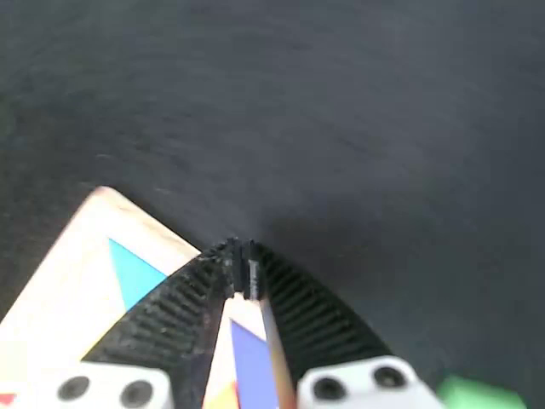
[request] need distance the point at <71, 387> to the point at <251, 363>
Answer in millimetres. Roughly is fine.
[reply] around 98 millimetres
[request] The point at <87, 383> and the point at <102, 322>: distance in millimetres? Roughly is fine.
[reply] around 94 millimetres
[request] Range to the point at <251, 363> in millimetres? Roughly is fine.
[reply] around 156 millimetres
